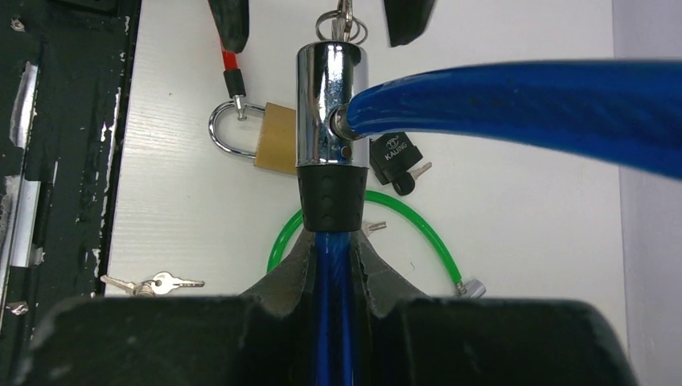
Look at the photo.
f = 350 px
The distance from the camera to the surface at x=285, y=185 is 36.0 centimeters.
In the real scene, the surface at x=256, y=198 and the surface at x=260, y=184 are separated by 1.4 centimeters, point to point.
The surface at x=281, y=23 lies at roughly 37.5 centimeters from the camera.
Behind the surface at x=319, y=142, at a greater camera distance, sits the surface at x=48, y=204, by 17.8 centimeters.
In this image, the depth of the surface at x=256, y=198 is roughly 34.9 centimeters.
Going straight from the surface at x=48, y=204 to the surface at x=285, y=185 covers 20.1 centimeters.
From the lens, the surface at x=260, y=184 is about 35.1 centimeters away.
